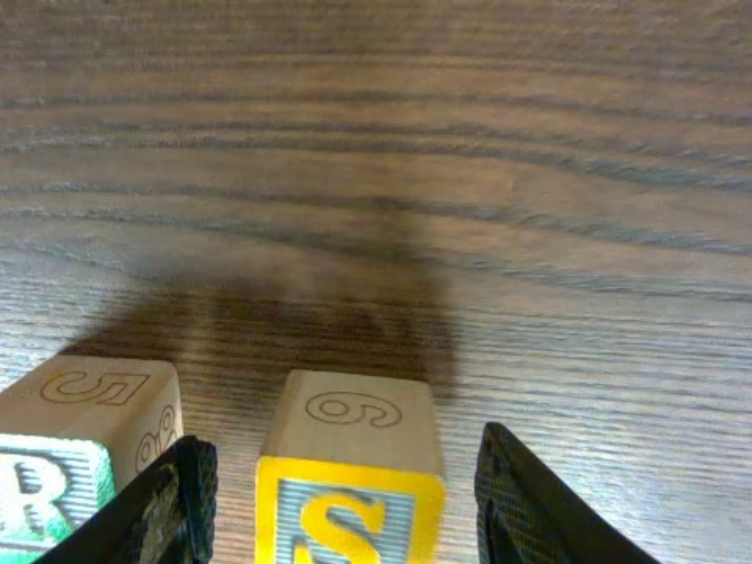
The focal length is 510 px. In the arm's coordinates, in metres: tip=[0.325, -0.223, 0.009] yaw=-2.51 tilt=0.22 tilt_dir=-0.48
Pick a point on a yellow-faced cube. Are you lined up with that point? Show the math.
Yellow-faced cube: at (350, 464)
Spot straight below the gripper: (324, 463)
Error right in the picture ≈ 0.005 m
Error up in the picture ≈ 0.009 m
Picture right, in the arm's axes = (cos(yaw), sin(yaw)) = (cos(-2.51), sin(-2.51)) = (-0.807, -0.590)
Picture up, in the arm's axes = (-sin(yaw), cos(yaw)) = (0.590, -0.807)
Move = error right · picture right + error up · picture up = 0.005 · (-0.807, -0.590) + 0.009 · (0.590, -0.807) = (0.001, -0.010) m
New position = tip + move = (0.325, -0.223) + (0.001, -0.010) = (0.326, -0.233) m
Length of the move = √(0.001² + (-0.010)²) = 0.010 m
Lined up (within 0.02 m)? 0.010 < 0.02, so yes
